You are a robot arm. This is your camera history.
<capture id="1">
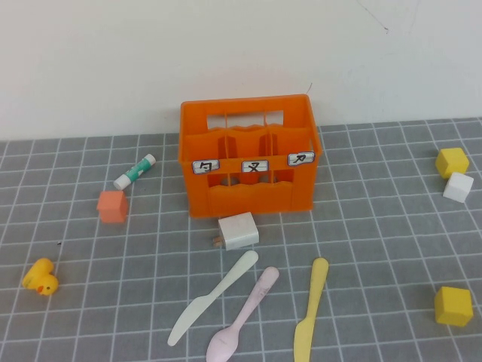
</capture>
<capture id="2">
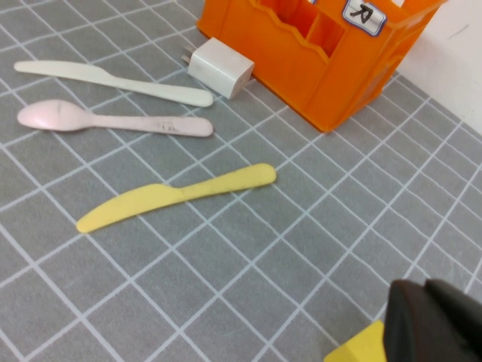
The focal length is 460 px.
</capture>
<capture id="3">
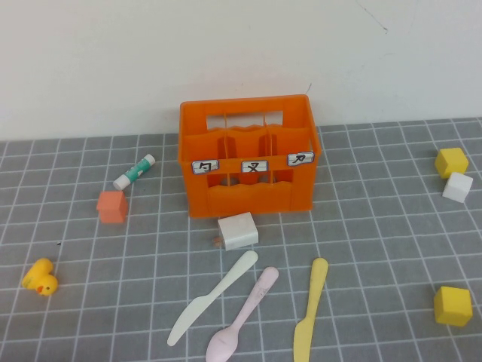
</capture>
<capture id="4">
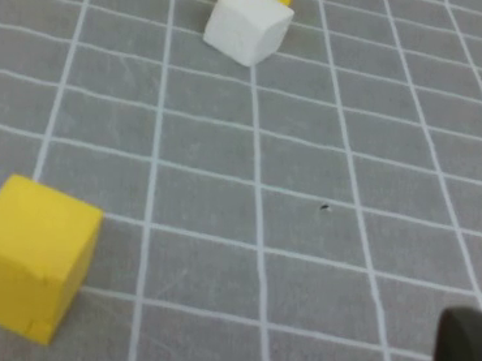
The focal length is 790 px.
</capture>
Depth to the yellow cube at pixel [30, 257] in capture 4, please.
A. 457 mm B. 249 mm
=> B. 249 mm
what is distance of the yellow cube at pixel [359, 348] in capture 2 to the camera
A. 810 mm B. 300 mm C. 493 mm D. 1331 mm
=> B. 300 mm
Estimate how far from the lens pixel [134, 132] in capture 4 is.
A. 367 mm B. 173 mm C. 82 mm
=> A. 367 mm
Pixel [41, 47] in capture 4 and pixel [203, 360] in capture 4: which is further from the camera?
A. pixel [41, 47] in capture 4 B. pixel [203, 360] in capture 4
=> A. pixel [41, 47] in capture 4
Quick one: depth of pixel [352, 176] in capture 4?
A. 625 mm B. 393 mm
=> B. 393 mm
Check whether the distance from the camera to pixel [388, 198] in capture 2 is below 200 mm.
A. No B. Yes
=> A. No
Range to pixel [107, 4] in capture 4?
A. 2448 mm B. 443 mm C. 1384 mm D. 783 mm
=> B. 443 mm
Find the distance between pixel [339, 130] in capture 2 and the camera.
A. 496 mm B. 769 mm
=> A. 496 mm
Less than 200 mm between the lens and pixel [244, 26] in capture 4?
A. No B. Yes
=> A. No
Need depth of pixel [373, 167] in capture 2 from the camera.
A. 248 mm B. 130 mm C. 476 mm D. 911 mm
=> C. 476 mm
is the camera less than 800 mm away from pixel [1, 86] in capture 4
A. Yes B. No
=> A. Yes
